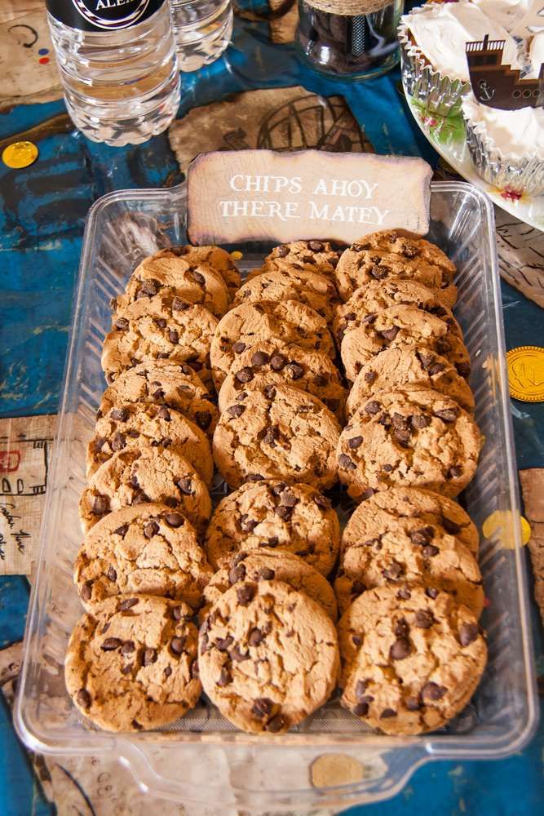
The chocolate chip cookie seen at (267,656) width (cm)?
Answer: Roughly 6.1 cm
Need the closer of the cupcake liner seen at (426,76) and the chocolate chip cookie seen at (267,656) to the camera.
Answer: The chocolate chip cookie
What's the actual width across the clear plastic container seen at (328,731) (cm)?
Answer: Roughly 20.5 cm
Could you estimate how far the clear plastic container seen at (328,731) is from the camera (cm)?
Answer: Roughly 46.4 cm
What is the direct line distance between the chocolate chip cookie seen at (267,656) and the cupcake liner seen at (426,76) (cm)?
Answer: Roughly 34.8 cm
